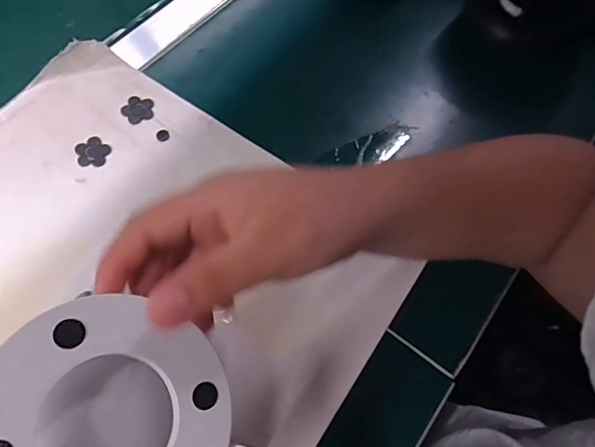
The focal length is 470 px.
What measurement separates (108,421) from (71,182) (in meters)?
0.229

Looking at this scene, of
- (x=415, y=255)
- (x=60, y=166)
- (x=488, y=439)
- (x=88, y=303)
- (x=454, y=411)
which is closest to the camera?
(x=88, y=303)

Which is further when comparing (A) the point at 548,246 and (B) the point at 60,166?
(B) the point at 60,166

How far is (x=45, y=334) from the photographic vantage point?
165mm

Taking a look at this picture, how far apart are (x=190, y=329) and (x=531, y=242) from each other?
0.742 feet

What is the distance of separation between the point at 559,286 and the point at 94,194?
332mm

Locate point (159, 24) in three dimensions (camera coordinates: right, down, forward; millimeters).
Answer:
(-129, -186, 437)

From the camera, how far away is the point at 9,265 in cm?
32.7

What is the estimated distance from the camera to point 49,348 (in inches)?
6.50

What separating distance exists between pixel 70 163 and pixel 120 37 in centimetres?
14.0

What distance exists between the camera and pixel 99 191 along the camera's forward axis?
35.4 cm

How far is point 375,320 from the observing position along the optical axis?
32.0 cm

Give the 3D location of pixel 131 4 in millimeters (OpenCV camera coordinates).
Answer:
(-160, -212, 452)

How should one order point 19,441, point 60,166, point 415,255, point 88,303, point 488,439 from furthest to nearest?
point 60,166 → point 488,439 → point 415,255 → point 88,303 → point 19,441

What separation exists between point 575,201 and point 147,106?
0.323m

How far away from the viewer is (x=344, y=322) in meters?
0.320

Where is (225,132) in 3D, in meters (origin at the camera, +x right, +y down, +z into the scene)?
(-0.059, -0.074, 0.378)

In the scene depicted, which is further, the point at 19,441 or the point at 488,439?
the point at 488,439

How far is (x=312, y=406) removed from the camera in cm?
30.1

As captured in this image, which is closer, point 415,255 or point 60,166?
point 415,255

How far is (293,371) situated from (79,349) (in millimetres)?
165

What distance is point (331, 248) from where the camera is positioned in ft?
0.641

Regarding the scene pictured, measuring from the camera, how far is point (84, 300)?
0.175 meters
